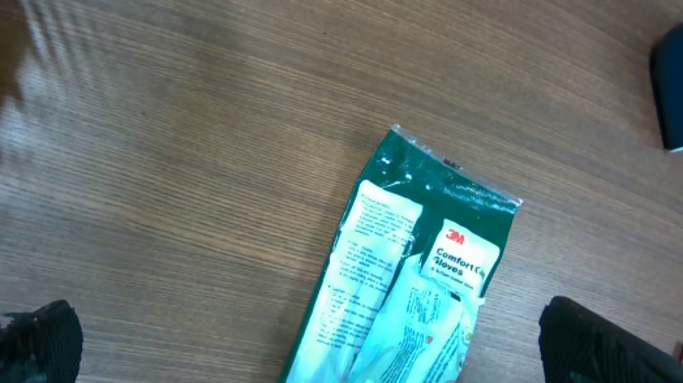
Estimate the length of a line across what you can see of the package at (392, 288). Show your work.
Real size ~ 11.2 cm
Edges: (327, 263), (474, 319)
Size in pixels = sqrt((474 - 327)**2 + (319 - 263)**2) = 157 px
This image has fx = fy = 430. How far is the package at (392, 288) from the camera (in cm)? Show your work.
Distance from the camera = focal length * real size / size in pixels = 430 * 11.2 / 157 = 30.7 cm
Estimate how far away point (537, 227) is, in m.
0.357
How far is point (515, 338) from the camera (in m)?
0.345
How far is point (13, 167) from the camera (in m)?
0.255
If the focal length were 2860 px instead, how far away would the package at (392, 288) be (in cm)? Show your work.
Distance from the camera = focal length * real size / size in pixels = 2860 * 11.2 / 157 = 204.0 cm
